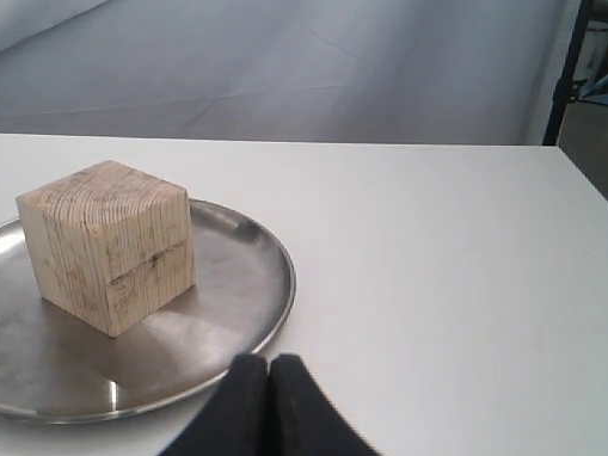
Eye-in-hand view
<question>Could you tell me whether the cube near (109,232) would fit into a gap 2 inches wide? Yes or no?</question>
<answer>No.</answer>
